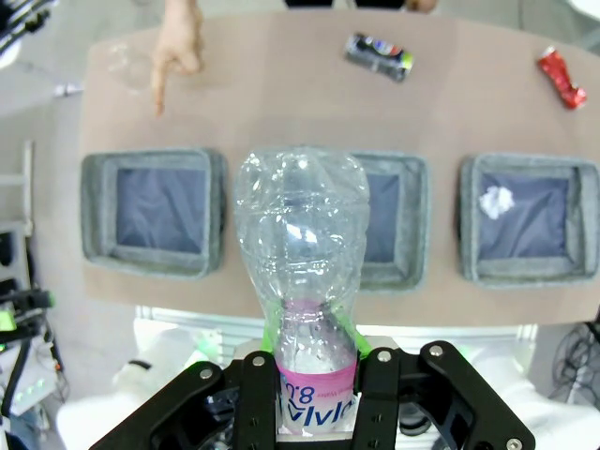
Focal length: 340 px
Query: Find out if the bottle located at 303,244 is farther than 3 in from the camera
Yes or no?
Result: Yes
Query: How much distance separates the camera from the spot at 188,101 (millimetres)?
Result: 609 mm
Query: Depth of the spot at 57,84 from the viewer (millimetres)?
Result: 1600 mm
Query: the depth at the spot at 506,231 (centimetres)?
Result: 55.5 cm
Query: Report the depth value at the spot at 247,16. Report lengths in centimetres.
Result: 57.0 cm
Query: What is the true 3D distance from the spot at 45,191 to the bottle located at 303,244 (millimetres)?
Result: 2252 mm
